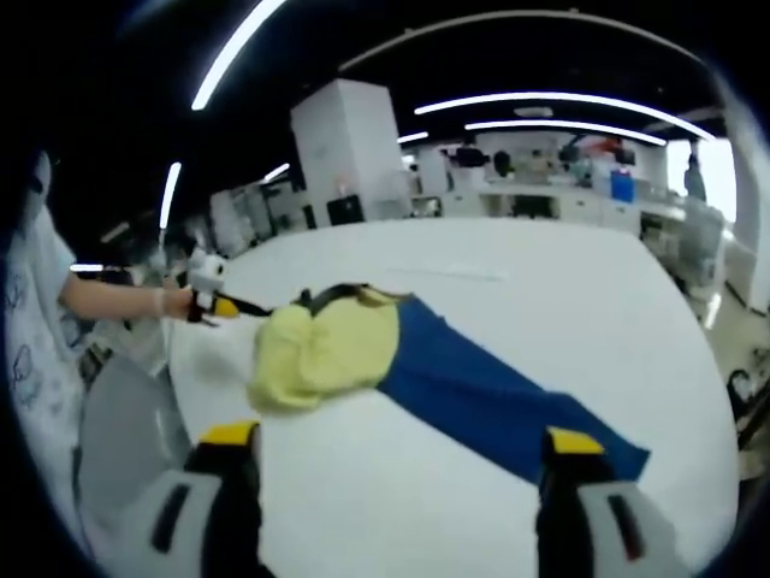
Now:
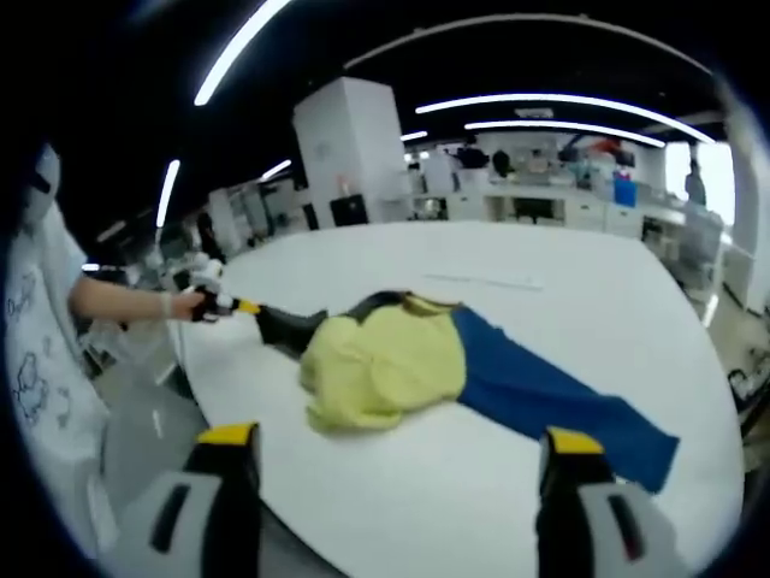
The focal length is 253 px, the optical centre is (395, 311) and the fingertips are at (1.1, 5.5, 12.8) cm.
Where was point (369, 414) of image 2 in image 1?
[293, 394]
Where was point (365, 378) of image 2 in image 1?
[295, 361]
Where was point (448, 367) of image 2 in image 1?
[376, 355]
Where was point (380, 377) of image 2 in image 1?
[307, 360]
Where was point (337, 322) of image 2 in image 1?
[288, 310]
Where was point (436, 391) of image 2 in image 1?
[356, 376]
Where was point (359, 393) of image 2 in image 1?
[288, 374]
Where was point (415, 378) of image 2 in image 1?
[342, 363]
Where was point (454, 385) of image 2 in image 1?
[375, 372]
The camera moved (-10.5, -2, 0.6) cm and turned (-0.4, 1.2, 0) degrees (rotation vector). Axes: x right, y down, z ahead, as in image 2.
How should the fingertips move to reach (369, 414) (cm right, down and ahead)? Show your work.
Same point in image 1: (293, 394)
Lens distortion: too large to triangulate
Depth by eye: about 28.5 cm
Right of the camera: about -3.2 cm
Down from the camera: about 12.4 cm
Offset = (right, down, depth) - fingertips = (-3.2, 12.4, 28.5) - (1.1, 5.5, 12.8) = (-4.3, 6.9, 15.7) cm
Would closing now pinch that exact spot? no
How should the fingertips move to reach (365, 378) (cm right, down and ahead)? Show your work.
Same point in image 1: (295, 361)
Lens distortion: too large to triangulate
Depth by eye: about 30.1 cm
Right of the camera: about -3.8 cm
Down from the camera: about 8.2 cm
Offset = (right, down, depth) - fingertips = (-3.8, 8.2, 30.1) - (1.1, 5.5, 12.8) = (-4.9, 2.7, 17.3) cm
Would closing now pinch that exact spot? no
